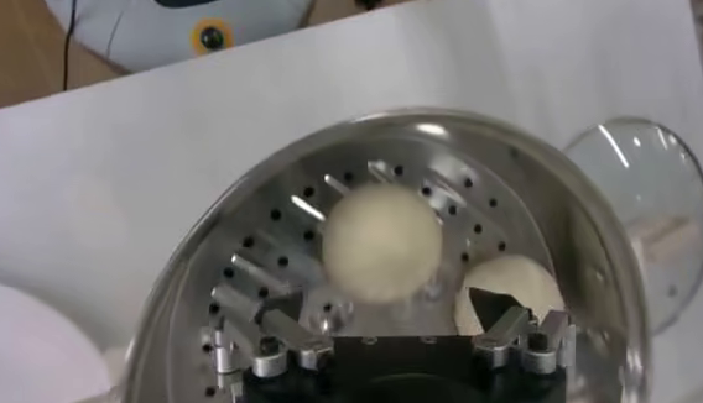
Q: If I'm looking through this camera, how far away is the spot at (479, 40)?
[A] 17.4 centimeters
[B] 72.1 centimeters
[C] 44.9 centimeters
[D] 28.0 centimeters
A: [C] 44.9 centimeters
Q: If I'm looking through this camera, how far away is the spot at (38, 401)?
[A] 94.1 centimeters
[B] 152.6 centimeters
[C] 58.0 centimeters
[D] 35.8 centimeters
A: [D] 35.8 centimeters
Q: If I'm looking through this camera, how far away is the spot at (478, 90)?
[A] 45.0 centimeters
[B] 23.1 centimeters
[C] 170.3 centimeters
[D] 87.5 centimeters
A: [A] 45.0 centimeters
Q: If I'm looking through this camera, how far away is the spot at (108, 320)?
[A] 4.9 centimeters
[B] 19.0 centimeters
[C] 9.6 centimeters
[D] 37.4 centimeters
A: [D] 37.4 centimeters
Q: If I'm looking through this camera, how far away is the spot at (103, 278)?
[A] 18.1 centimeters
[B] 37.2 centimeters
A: [B] 37.2 centimeters
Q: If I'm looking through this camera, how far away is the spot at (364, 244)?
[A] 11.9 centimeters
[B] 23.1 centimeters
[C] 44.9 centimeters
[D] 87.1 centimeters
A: [B] 23.1 centimeters
